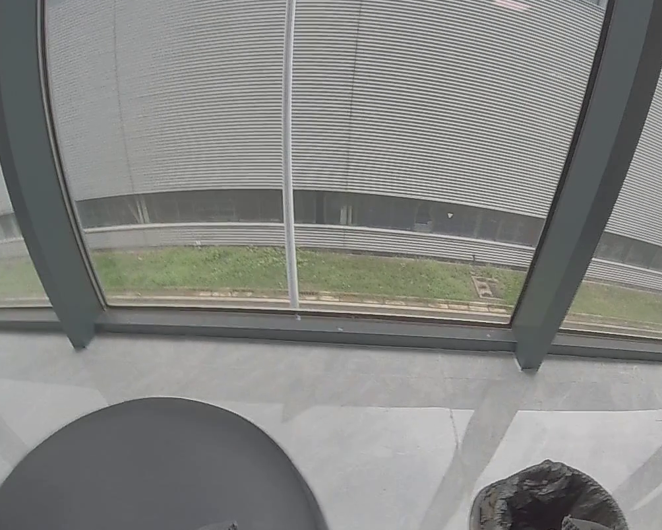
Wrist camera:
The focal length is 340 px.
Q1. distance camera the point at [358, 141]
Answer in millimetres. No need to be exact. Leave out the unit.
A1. 797

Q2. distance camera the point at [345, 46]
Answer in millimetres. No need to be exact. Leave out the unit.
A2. 710

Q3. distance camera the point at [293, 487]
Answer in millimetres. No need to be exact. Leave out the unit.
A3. 221

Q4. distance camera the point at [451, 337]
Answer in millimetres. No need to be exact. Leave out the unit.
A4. 967

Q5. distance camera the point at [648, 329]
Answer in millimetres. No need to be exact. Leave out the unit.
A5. 916

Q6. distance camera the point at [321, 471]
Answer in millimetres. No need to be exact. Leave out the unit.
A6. 629

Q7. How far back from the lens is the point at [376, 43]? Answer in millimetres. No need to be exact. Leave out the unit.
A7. 698

